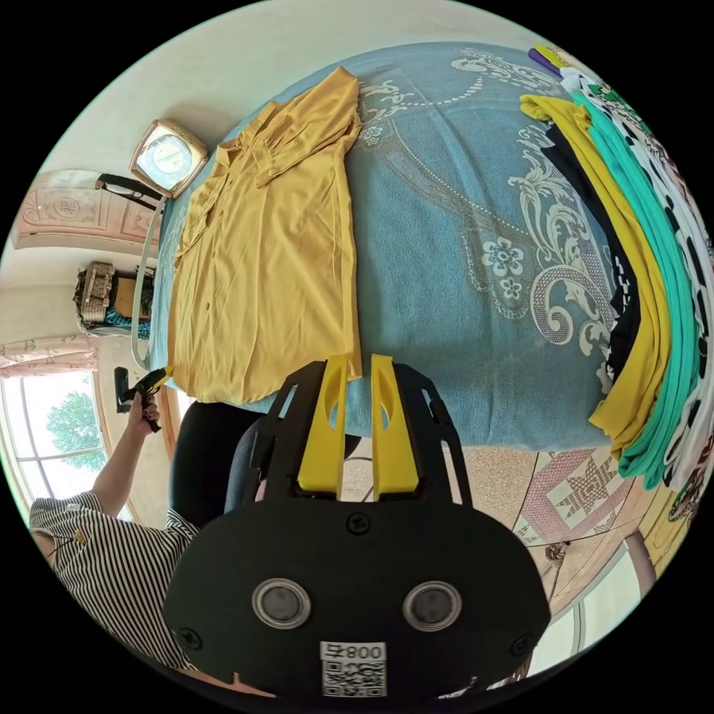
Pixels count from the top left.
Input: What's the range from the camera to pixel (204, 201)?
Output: 384 mm.
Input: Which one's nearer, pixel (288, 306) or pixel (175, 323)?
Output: Pixel (288, 306).
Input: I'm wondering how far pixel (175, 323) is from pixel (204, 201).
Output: 363 mm.
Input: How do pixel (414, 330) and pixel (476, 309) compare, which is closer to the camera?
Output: Pixel (476, 309).
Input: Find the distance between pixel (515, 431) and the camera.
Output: 139 mm.
